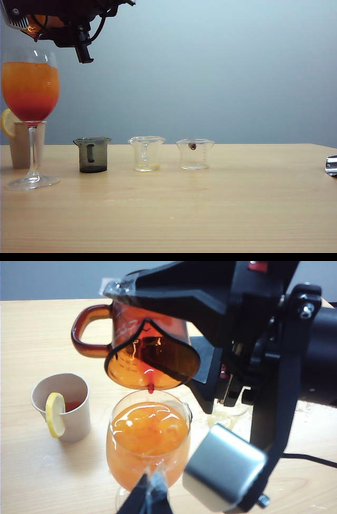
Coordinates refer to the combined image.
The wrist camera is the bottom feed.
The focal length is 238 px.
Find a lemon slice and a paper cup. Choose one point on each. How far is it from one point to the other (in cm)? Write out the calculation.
Lemon slice: at (54, 414), depth ≈ 29.0 cm
Paper cup: at (78, 423), depth ≈ 34.4 cm
Offset in the image plane ≈ 2.1 cm
Depth offset = 34.4 - 29.0 = 5.4 cm
Straight-line distance = √(offset in the image plane² + depth offset²) = √(2.1² + 5.4²) = 5.8 cm
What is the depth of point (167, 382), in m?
0.165
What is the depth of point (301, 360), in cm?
11.3
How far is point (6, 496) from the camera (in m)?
0.321
